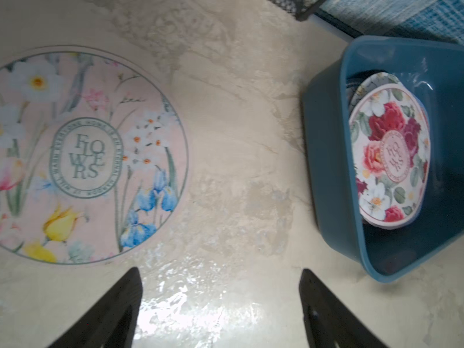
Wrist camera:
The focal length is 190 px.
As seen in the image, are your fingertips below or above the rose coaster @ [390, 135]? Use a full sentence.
The fingertips appear below the rose coaster @ [390, 135] in the image.

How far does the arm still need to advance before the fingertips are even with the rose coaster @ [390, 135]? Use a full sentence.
The rose coaster @ [390, 135] lies ahead of the gripper tips, along the gripper axis, by 18.9 centimetres.

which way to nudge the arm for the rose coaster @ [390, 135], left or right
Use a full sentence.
In this image, the rose coaster @ [390, 135] sits on the gripper's right.

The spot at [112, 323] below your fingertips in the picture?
Yes.

